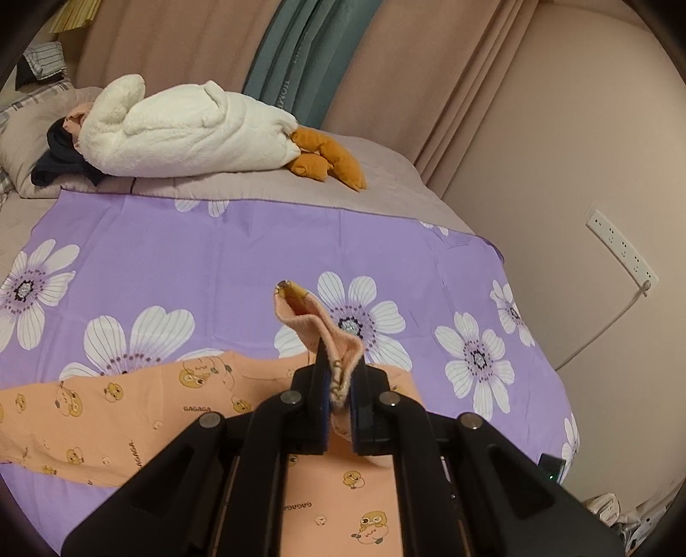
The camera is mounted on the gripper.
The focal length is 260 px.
Seen from the camera, point [346, 129] lies at a depth of 1.14 m.
Seen from the camera, point [175, 153] lies at a depth of 0.37 m.
Point [482, 290] sits 0.68 m from the camera.
The scene depth at point [193, 270] is 0.38 m.
The distance from the camera to point [502, 305] is 0.68 m.
Measured from the camera, point [219, 387] is 0.27 m away.
From the lens, point [527, 100] is about 0.94 m away.
The real-world distance between point [193, 270] and point [219, 387] is approximately 0.20 m.
